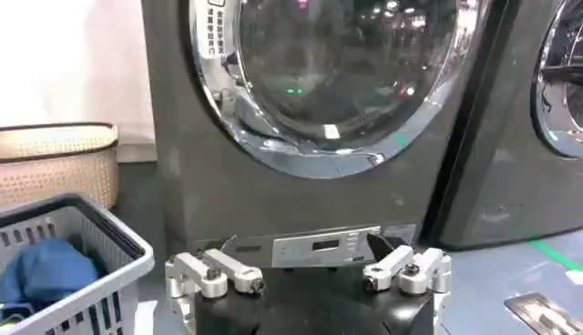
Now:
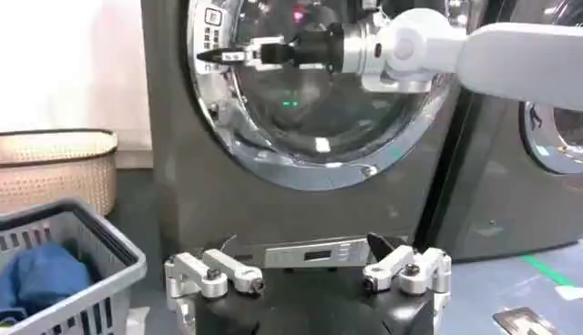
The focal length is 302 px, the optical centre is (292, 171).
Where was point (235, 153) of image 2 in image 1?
[240, 142]
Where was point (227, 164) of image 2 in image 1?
[232, 154]
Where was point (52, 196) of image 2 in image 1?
[54, 190]
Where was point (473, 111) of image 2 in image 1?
[482, 95]
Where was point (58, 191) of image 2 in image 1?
[60, 186]
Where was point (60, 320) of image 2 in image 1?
[68, 316]
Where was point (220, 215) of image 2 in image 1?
[227, 206]
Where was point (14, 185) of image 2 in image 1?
[14, 180]
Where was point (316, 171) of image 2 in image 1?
[322, 160]
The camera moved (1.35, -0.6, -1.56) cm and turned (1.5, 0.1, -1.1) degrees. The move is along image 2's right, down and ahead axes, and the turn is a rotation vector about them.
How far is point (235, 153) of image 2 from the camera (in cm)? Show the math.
In image 1: (240, 142)
Lens distortion: small
Without the rotation = (240, 142) rotated by (-1.5, -0.1, 1.1) degrees = (240, 149)
Disparity in x = 240 - 235 = 5 px, too small to triangulate
Depth ≈ 56.6 cm
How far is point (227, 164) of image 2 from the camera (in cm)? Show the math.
In image 1: (232, 154)
Lens distortion: small
Without the rotation = (232, 154) rotated by (-1.5, -0.1, 1.1) degrees = (232, 161)
Disparity in x = 232 - 227 = 5 px, too small to triangulate
Depth ≈ 58.5 cm
